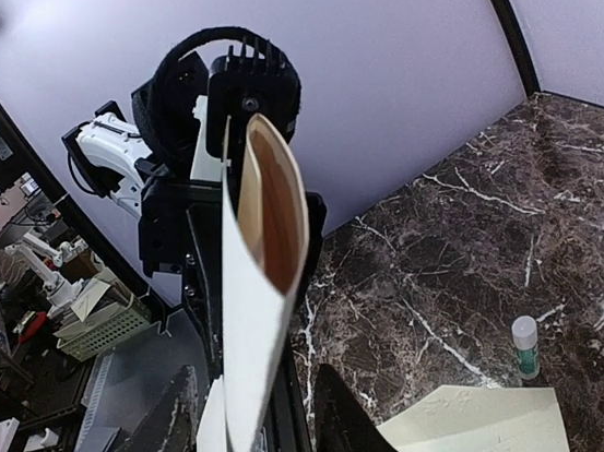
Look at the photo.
The along-axis distance from the fingertips to the bottle works out to 4.2in.
The lateral correction needed for the bottle is to the right.
